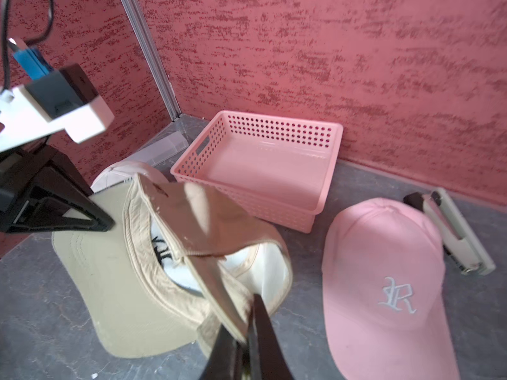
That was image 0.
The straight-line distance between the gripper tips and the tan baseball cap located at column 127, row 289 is 8 inches.
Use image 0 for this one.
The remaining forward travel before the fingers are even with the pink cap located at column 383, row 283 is 5 inches.
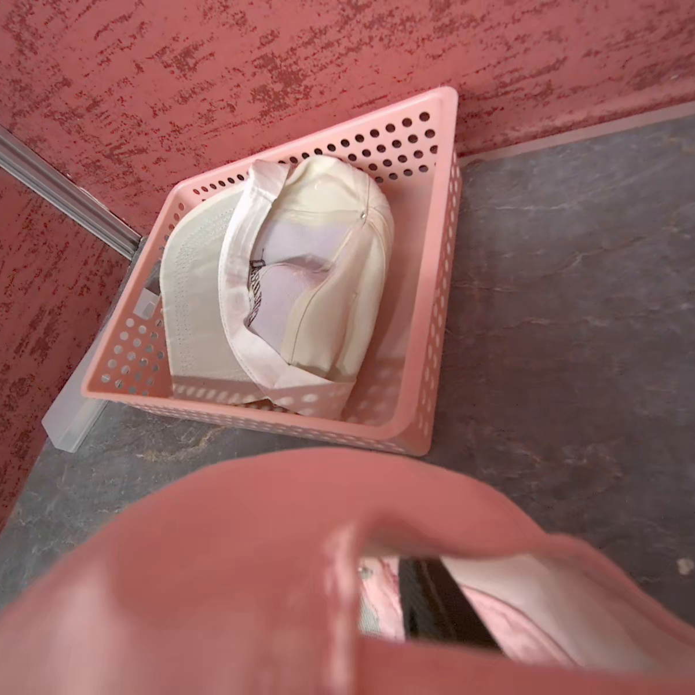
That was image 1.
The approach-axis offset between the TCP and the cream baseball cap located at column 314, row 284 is 8 inches.
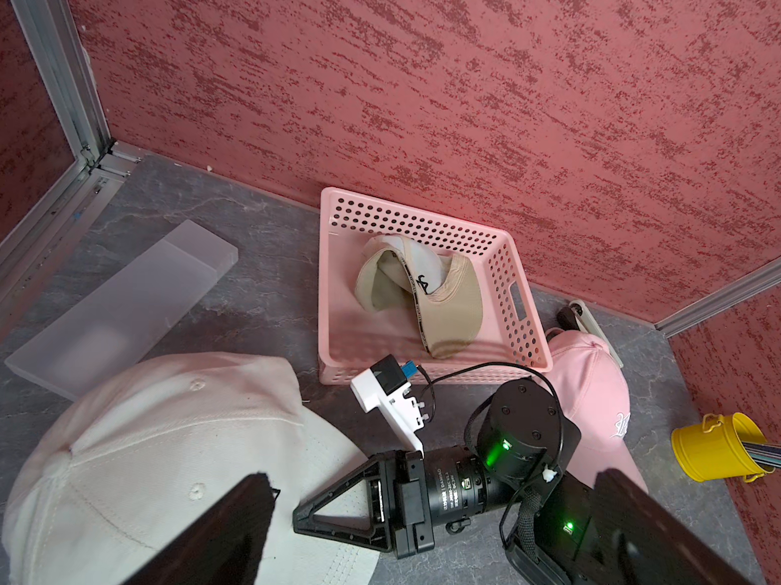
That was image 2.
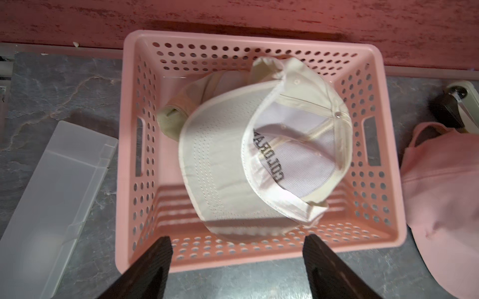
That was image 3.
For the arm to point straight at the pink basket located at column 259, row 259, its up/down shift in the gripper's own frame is 4 inches down.
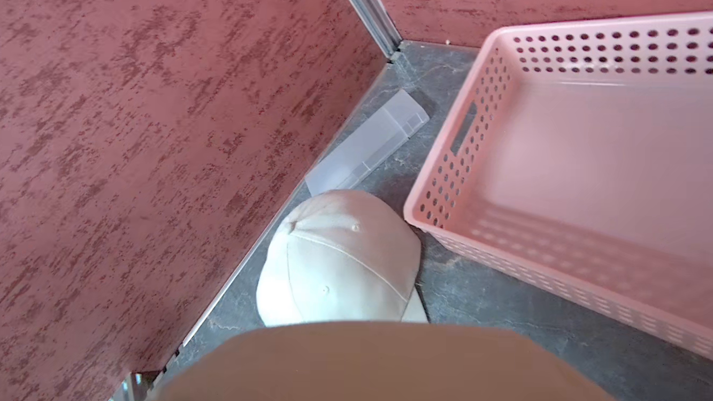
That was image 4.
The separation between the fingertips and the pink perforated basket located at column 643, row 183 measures 14 inches.
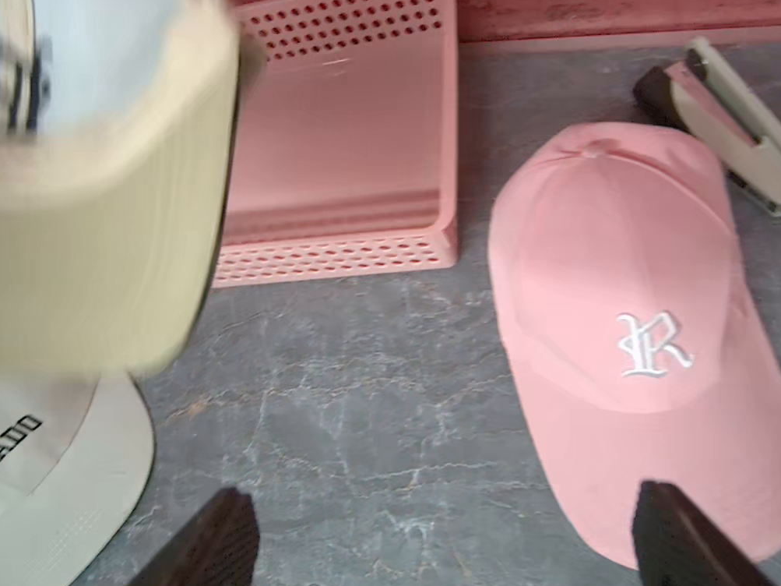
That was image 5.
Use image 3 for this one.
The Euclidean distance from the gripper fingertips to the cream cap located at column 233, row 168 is 5 inches.
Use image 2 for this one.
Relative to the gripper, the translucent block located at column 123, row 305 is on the left.
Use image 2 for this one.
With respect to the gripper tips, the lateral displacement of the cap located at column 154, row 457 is 7 inches to the left.
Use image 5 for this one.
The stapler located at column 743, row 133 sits 15 inches from the gripper's fingertips.
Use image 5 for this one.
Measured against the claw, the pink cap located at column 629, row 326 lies right.
